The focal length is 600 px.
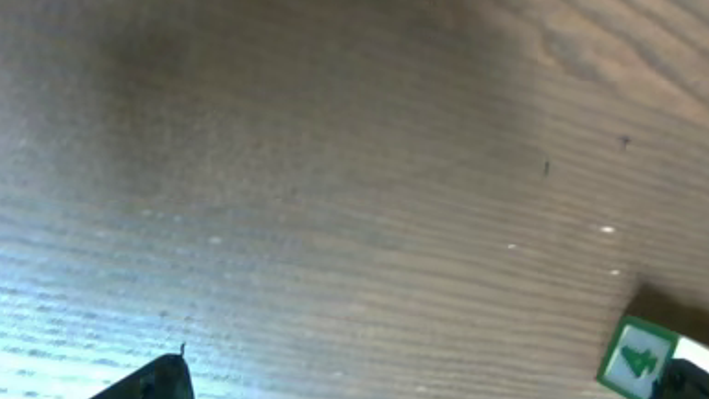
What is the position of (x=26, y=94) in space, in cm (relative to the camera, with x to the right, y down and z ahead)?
(-8.3, -2.7, 16.2)

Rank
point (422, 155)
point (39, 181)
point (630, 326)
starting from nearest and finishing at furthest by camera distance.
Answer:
point (39, 181)
point (422, 155)
point (630, 326)

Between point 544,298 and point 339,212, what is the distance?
86 mm

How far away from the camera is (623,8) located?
217 mm

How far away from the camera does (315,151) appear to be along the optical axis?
7.32 inches

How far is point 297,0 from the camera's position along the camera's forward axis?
18.0 centimetres

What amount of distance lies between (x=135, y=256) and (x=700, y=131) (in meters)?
0.218

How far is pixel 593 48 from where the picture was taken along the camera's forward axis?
21.4 cm

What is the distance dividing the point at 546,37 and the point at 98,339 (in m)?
0.172

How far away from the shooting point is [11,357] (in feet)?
0.549

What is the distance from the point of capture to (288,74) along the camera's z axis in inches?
7.13

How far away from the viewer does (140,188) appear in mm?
172

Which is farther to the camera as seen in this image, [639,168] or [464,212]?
[639,168]

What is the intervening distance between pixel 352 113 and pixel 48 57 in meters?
0.083

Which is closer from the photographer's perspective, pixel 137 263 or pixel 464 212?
pixel 137 263

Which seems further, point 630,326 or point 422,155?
point 630,326

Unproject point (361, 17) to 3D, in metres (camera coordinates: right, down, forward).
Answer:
(0.003, -0.057, 0.186)

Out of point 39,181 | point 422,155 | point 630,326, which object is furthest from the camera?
point 630,326

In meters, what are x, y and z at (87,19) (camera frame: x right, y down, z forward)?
(-0.070, -0.048, 0.164)

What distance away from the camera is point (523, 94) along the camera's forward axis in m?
0.207

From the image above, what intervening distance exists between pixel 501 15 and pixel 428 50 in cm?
3.1

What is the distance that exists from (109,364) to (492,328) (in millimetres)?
122

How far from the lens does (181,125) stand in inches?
6.84
